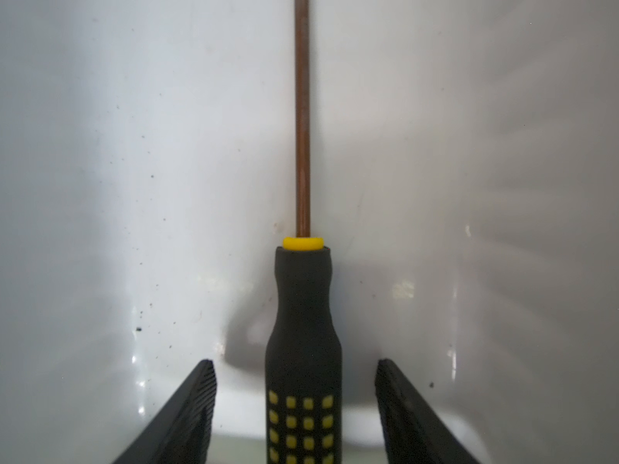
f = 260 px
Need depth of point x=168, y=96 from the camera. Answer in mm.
~93 mm
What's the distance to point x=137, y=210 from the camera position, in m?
~0.10 m
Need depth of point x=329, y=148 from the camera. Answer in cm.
~9 cm
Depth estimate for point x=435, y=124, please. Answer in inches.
~3 in
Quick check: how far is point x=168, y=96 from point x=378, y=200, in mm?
~85 mm
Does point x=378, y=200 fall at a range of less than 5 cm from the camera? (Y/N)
N
